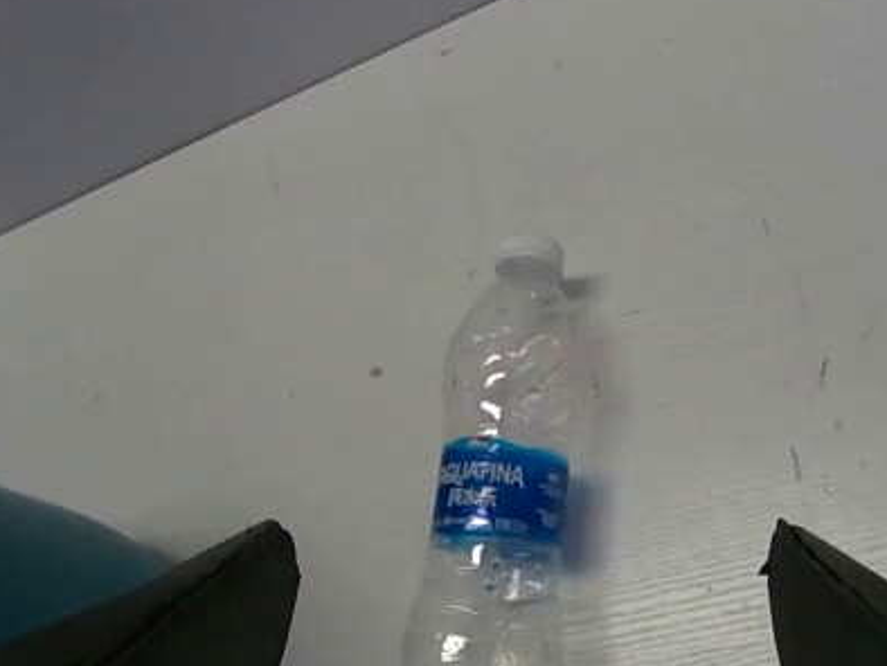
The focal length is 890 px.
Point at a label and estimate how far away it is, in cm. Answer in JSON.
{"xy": [500, 489], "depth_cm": 36.0}
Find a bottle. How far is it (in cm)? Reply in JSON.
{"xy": [485, 626], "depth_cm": 38.0}
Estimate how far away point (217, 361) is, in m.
0.524
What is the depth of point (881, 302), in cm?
38.4
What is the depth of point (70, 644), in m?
0.091
